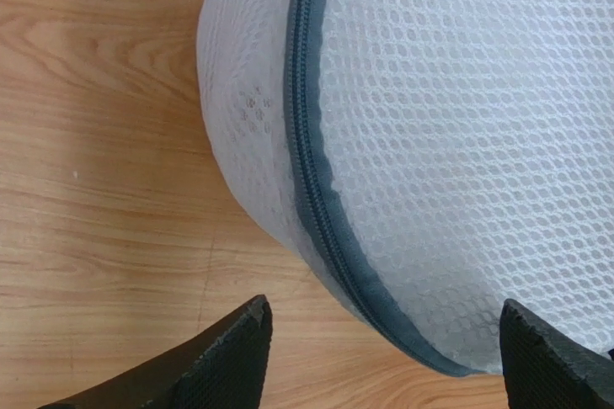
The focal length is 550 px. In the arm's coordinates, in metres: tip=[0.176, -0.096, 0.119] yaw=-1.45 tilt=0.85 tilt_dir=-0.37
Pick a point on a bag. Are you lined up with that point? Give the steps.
Bag: at (477, 84)
Going straight down, the gripper lands at: (383, 305)
Error right in the image ≈ 0.021 m
Error up in the image ≈ 0.058 m
Image right, in the arm's axes = (cos(yaw), sin(yaw)) = (cos(-1.45), sin(-1.45)) = (0.121, -0.993)
Image up, in the arm's axes = (-sin(yaw), cos(yaw)) = (0.993, 0.121)
Move = error right × image right + error up × image up = 0.021 × (0.121, -0.993) + 0.058 × (0.993, 0.121) = (0.060, -0.014) m
Goal = tip + move = (0.176, -0.096) + (0.060, -0.014) = (0.236, -0.110) m
Distance to move = √(0.060² + (-0.014)²) = 0.062 m
Lined up (within 0.02 m)? 0.062 ≥ 0.02, so no
